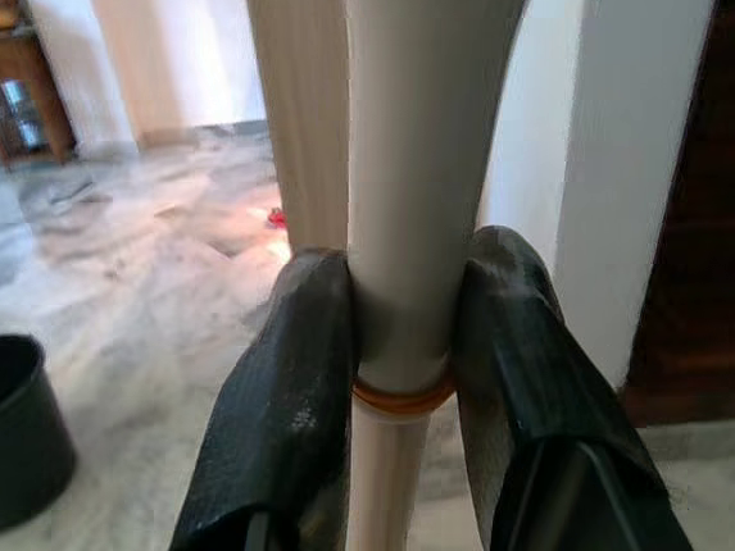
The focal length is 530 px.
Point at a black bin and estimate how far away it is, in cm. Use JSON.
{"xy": [0, 450], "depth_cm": 82.4}
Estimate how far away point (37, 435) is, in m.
0.885
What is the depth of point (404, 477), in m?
0.120
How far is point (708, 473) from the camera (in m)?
0.875
